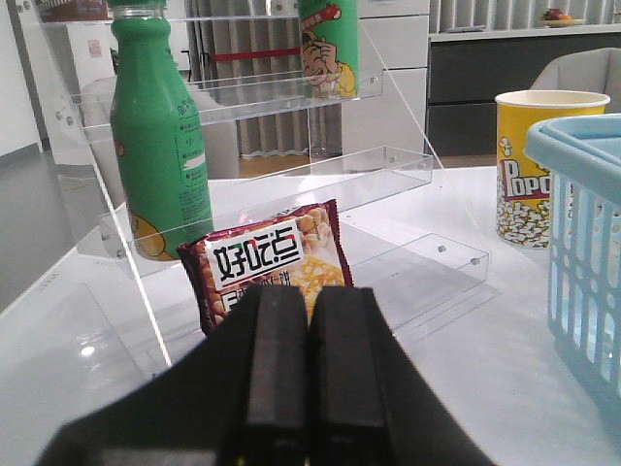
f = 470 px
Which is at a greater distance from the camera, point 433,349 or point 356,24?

point 356,24

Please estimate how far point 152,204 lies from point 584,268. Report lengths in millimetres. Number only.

317

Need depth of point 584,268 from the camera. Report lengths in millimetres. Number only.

338

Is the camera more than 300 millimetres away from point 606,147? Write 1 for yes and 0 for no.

1

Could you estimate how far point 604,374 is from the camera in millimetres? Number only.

331

